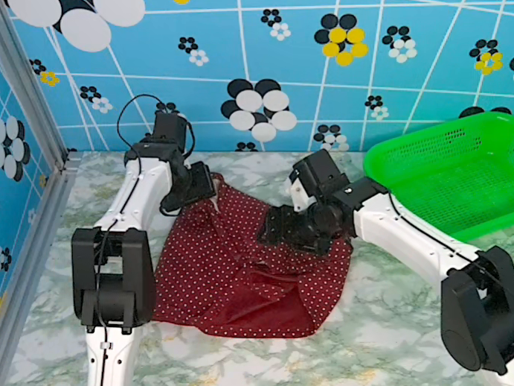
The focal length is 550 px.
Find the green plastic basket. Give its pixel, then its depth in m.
(471, 175), 1.186 m
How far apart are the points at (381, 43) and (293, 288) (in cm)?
49.8
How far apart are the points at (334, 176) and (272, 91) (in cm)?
37.6
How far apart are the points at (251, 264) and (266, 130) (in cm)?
34.8
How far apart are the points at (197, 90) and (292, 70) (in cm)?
20.3
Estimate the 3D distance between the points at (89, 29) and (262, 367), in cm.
69.4
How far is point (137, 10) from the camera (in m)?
1.007
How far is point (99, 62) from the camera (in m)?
1.085
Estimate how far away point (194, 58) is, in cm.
108.9
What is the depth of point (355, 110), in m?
1.184
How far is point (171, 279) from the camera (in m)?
1.004
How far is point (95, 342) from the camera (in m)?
0.686
